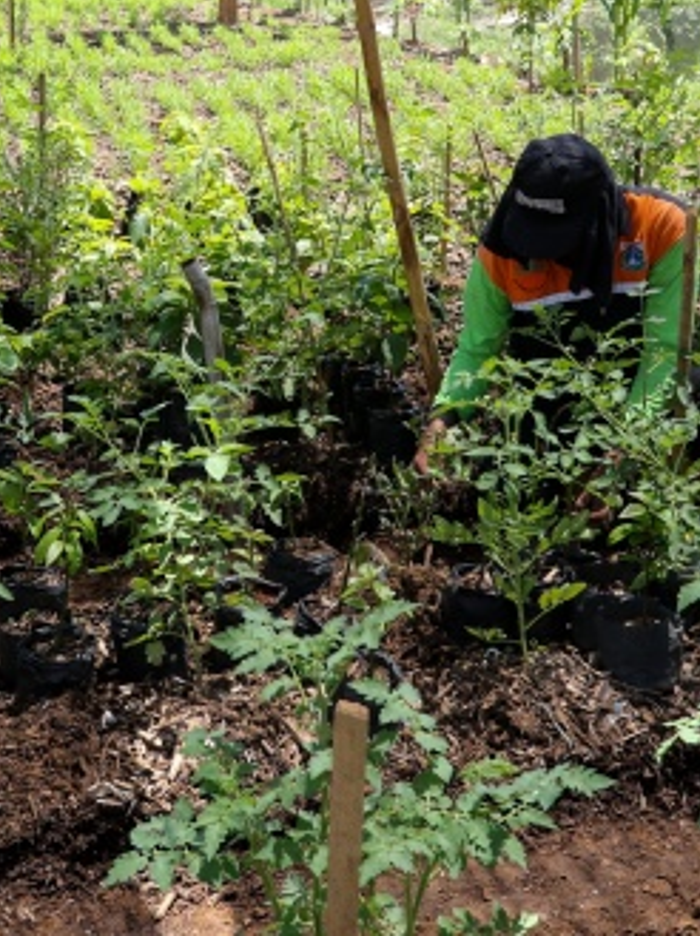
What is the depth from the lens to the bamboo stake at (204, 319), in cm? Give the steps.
Edges: (192, 258), (217, 365)
Actual size across the view ~ 28.0 cm
Size in pixels = sqrt((217 - 192)**2 + (365 - 258)**2) = 110 px
Focal length ~ 1680 px
Distance = focal length * actual size / size in pixels = 1680 * 28.0 / 110 = 427.6 cm
